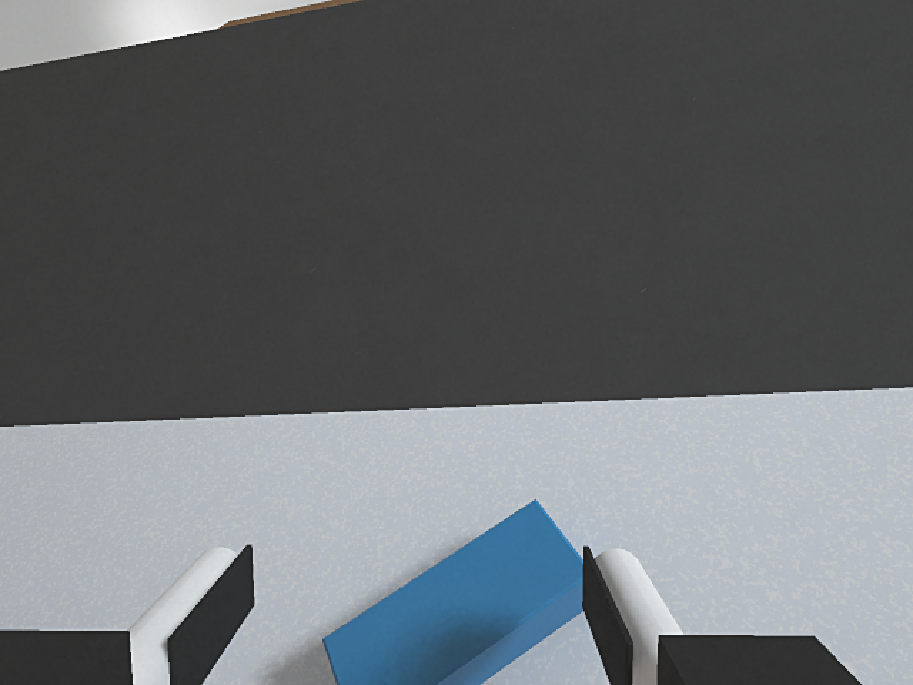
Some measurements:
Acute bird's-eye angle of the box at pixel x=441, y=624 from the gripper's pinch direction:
29°
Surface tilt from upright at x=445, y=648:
90°
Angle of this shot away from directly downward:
48°
